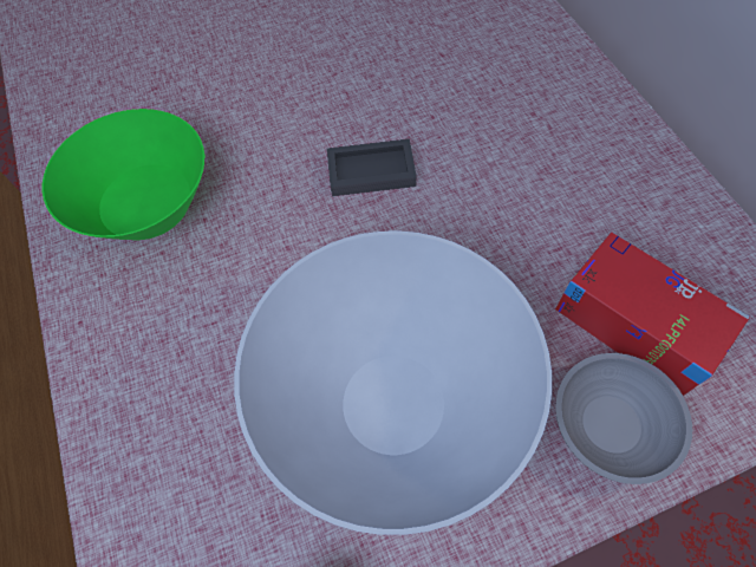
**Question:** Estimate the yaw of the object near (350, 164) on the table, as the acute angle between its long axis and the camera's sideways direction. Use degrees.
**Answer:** 7 deg

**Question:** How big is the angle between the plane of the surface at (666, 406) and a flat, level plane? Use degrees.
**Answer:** 53 deg

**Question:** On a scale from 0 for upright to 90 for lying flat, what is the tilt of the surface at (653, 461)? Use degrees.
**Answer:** 42 deg

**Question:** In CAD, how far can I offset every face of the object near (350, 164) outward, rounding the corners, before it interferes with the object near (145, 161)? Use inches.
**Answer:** 4.7 inches

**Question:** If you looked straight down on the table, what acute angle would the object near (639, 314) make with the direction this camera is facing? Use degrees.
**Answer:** 44 deg

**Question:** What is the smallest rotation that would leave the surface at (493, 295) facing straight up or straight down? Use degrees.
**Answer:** 63 deg

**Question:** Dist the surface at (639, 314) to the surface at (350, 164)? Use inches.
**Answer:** 12.3 inches

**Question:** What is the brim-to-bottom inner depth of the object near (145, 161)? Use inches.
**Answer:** 2.0 inches

